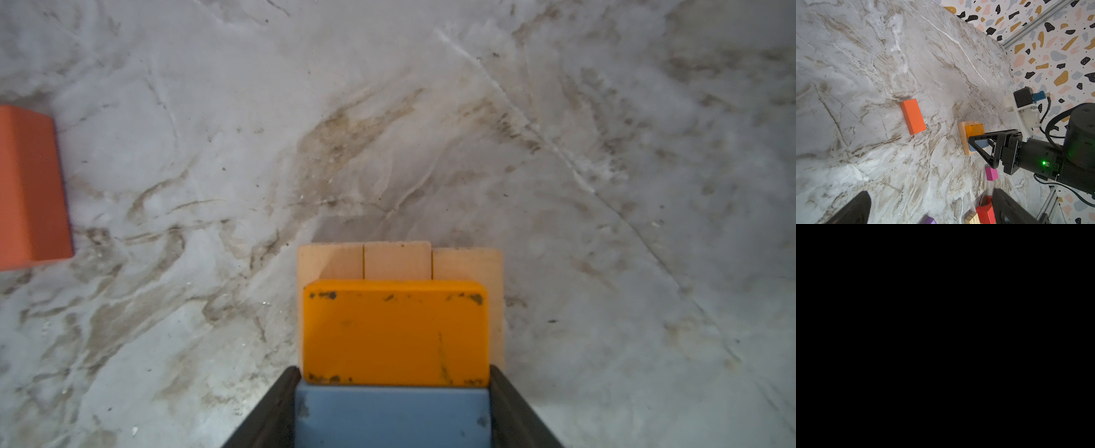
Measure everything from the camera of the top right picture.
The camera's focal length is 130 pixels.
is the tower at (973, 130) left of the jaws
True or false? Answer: false
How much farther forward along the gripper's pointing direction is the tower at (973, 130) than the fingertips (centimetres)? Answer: approx. 21.6 centimetres
